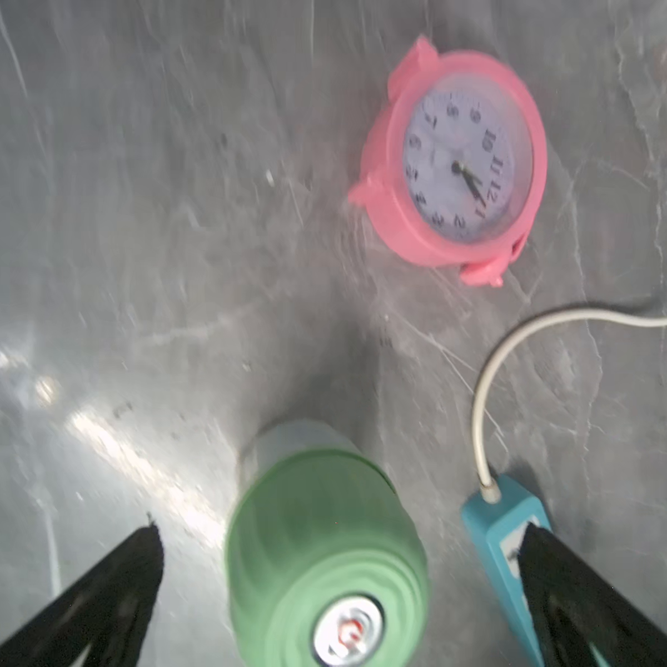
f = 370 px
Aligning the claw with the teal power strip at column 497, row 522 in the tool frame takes 10 centimetres right and 14 centimetres down.
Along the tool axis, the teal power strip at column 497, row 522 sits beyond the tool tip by 11 centimetres.
